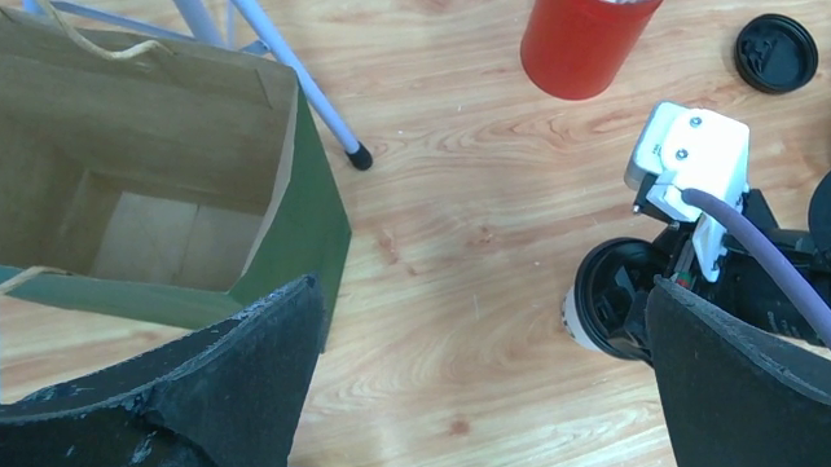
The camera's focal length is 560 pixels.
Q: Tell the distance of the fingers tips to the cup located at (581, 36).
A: Roughly 38.9 centimeters.
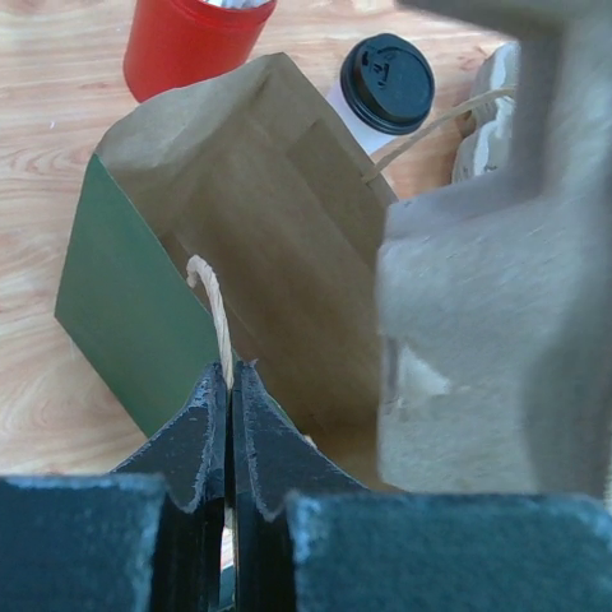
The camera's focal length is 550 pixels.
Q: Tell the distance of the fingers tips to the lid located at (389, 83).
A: Roughly 40.8 centimeters.
